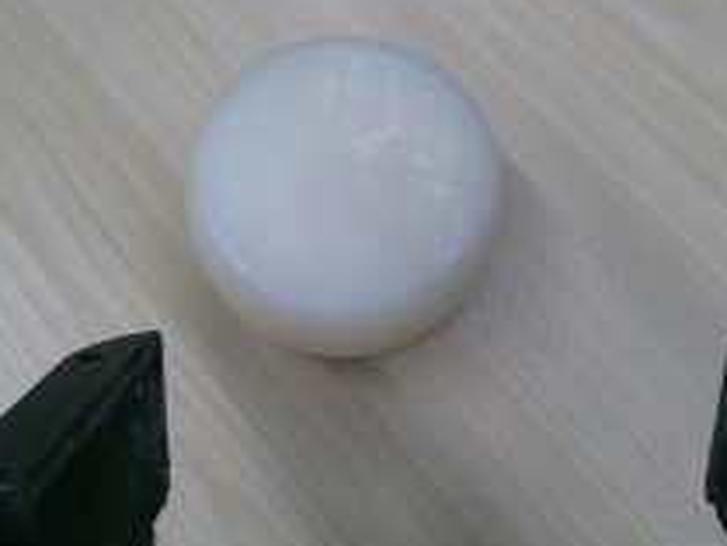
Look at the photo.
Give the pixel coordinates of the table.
x=704, y=113
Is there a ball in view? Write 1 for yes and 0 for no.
1
